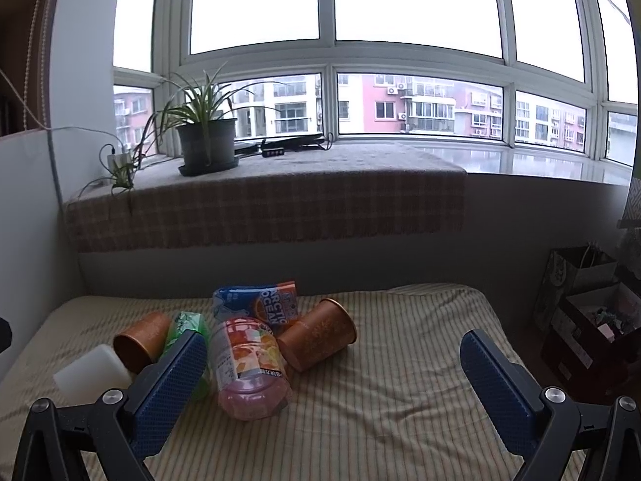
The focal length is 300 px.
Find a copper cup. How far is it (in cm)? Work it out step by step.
Location: (324, 330)
Edge pixels: (303, 316), (329, 356)
Span in the image = √((329 − 303)² + (356 − 316)²) = 48 px
True span ≈ 5.9 cm
Depth = focal length × true span ÷ span in the image = 300 × 5.9 ÷ 48 = 36.9 cm
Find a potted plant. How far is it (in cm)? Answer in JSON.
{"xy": [202, 122], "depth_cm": 56.9}
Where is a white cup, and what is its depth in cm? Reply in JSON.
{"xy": [98, 370], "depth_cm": 25.3}
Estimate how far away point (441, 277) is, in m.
0.63
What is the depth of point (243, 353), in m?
0.28
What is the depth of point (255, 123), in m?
1.22
